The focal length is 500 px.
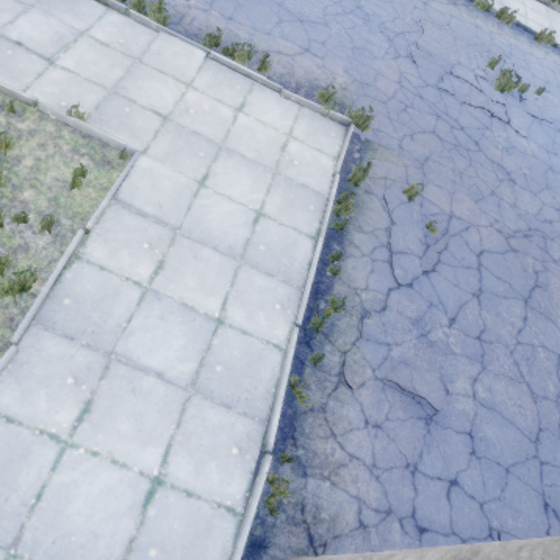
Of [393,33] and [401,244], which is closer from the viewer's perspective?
[401,244]

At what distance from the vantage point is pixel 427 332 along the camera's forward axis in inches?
311

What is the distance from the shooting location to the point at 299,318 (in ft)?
22.8

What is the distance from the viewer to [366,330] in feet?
24.3

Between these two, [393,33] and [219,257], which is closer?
[219,257]

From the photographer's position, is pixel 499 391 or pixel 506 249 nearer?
pixel 499 391

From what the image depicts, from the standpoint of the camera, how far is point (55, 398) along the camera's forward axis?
5.41 metres

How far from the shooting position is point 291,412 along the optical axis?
252 inches

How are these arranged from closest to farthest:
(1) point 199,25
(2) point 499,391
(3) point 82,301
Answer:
1. (3) point 82,301
2. (2) point 499,391
3. (1) point 199,25

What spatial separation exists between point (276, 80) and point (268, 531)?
7656 millimetres

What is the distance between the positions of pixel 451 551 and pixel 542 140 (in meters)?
11.6

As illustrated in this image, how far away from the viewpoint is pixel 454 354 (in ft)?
25.9

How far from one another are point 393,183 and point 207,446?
572cm

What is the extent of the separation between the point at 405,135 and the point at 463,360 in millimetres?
4838

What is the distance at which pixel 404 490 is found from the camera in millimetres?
6520

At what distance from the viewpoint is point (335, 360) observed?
276 inches

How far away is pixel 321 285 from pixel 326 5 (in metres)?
8.06

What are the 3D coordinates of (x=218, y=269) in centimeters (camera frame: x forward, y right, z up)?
(696, -87, 17)

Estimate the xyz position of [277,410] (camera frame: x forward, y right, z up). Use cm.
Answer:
(619, -4, -152)

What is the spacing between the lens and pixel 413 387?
23.5ft

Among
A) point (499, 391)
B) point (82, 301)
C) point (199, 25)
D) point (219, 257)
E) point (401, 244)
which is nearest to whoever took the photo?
point (82, 301)

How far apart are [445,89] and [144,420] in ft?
33.5

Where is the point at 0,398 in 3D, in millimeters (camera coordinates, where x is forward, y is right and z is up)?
(5205, -2897, -1196)
